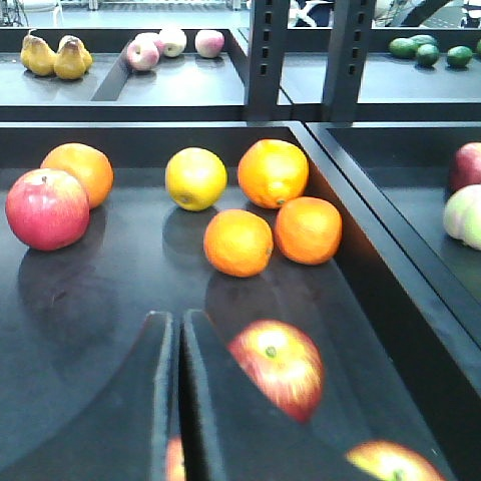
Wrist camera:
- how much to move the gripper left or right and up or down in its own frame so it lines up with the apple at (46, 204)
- 13.3 cm left, then 9.9 cm down
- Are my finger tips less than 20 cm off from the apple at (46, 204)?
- no
